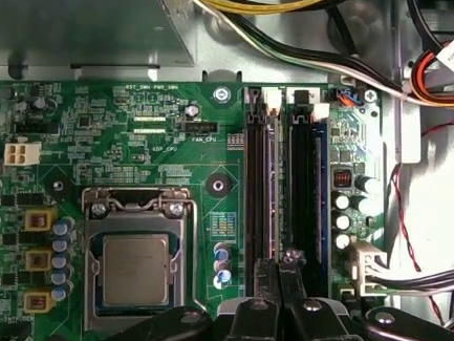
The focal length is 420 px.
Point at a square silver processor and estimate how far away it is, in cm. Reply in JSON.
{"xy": [134, 276], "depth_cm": 18.9}
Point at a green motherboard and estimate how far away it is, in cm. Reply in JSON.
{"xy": [81, 205], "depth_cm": 19.4}
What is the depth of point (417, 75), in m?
0.183
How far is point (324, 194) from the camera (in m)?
0.182
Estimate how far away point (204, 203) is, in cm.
19.8
